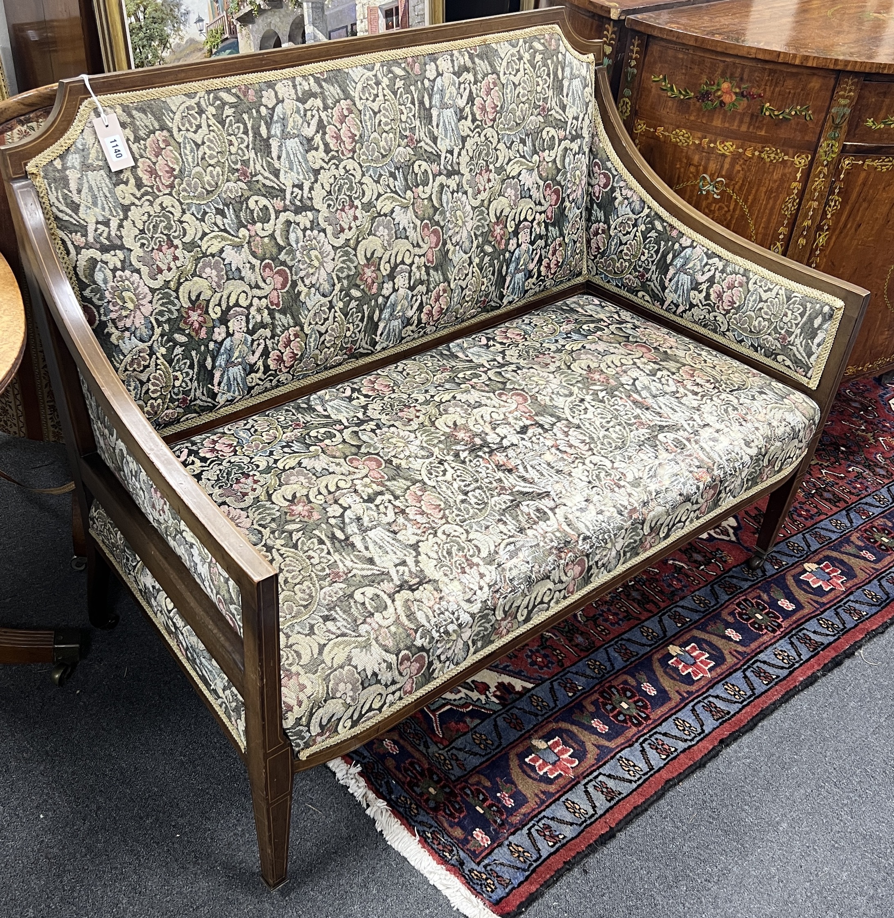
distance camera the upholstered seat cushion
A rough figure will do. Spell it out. Eight feet.
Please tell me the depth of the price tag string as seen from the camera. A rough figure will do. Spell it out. Seven feet.
